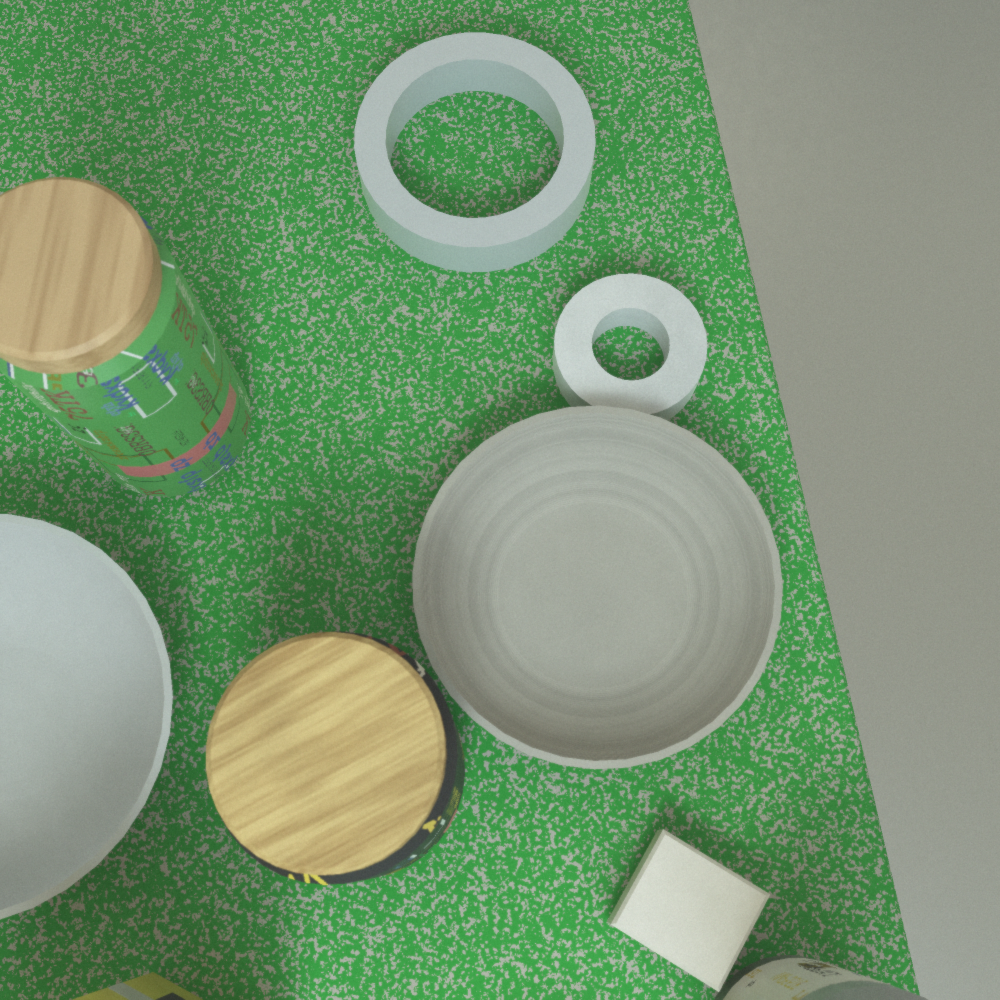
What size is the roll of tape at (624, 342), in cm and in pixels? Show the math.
Actual size: about 6.3 cm
Opposite edges: (555, 333), (706, 354)
Size in the image = sqrt((706 - 555)^2 + (354 - 333)^2) = 152 px
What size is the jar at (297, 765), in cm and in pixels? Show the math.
Actual size: about 7.9 cm
Opposite edges: (209, 787), (456, 728)
Size in the image = sqrt((456 - 209)^2 + (787 - 728)^2) = 254 px
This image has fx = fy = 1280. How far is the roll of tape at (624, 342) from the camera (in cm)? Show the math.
Distance from the camera = focal length * actual size / size in the image = 1280 * 6.3 / 152 = 53.1 cm
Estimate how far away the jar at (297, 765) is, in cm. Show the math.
Distance from the camera = focal length * actual size / size in the image = 1280 * 7.9 / 254 = 39.8 cm
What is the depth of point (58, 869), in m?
0.46
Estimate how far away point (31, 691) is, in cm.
50.5
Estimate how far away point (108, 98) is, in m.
0.58
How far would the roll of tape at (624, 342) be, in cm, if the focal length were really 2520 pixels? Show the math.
Distance from the camera = focal length * actual size / size in the image = 2520 * 6.3 / 152 = 104.4 cm
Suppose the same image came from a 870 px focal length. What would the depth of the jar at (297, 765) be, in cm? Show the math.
Distance from the camera = focal length * actual size / size in the image = 870 * 7.9 / 254 = 27.1 cm
